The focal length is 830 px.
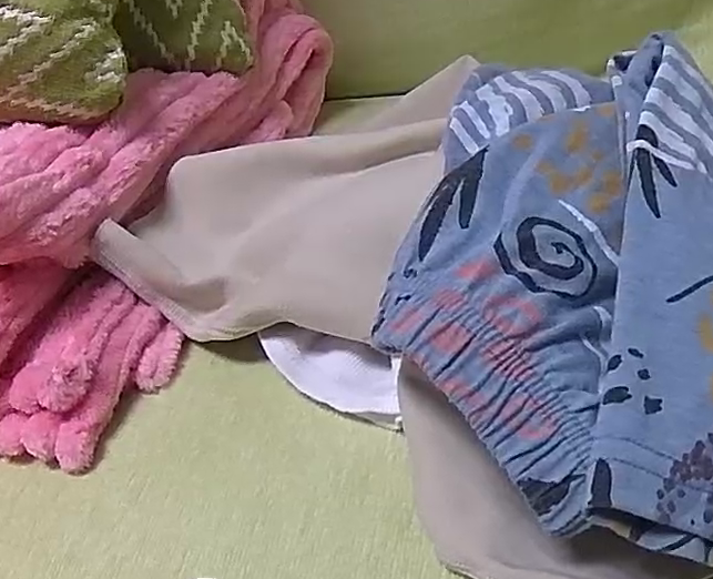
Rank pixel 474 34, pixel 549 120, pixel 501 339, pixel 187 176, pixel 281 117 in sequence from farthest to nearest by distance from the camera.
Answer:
pixel 474 34, pixel 281 117, pixel 187 176, pixel 549 120, pixel 501 339

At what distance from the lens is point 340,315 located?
0.31m

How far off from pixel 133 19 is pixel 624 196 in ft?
0.98

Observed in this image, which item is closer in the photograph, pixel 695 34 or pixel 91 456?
pixel 91 456

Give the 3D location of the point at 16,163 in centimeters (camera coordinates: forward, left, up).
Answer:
(32.2, 14.0, 5.4)

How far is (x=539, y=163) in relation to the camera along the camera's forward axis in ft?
0.88

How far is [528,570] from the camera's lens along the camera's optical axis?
22.6 cm

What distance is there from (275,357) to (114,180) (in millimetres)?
112

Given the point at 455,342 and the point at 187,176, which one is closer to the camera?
the point at 455,342

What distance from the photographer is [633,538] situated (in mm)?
201

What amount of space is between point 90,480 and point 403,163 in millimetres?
190

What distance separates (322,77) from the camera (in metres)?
0.58

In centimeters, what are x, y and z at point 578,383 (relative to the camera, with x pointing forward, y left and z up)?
(22.3, -6.0, -2.5)

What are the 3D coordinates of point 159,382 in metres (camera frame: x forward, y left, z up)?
(0.328, 0.079, -0.035)

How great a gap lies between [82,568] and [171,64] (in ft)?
0.94

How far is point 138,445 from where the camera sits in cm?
30.3

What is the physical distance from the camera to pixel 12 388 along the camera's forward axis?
0.985 feet

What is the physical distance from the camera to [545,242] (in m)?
0.25

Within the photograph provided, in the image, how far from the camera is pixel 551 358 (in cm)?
22.8

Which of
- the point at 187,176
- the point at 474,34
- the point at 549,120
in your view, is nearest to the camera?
the point at 549,120

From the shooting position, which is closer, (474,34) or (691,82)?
(691,82)

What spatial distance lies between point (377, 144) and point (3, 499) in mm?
228

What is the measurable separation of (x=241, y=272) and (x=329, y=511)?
0.412 feet
